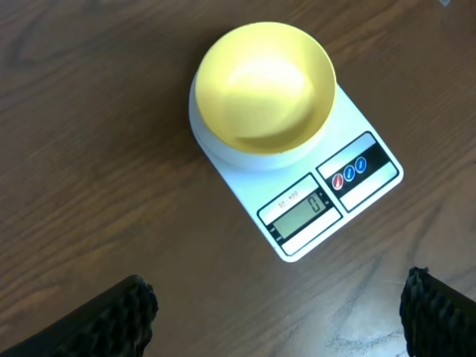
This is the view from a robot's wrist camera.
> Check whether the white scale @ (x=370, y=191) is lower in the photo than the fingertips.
no
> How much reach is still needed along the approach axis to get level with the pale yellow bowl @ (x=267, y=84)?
25.3 centimetres
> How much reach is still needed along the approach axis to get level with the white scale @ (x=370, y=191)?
21.2 centimetres
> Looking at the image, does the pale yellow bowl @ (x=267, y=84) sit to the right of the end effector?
no
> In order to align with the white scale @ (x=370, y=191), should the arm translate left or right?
right
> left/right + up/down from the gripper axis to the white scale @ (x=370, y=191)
9.2 centimetres to the right; 8.1 centimetres down
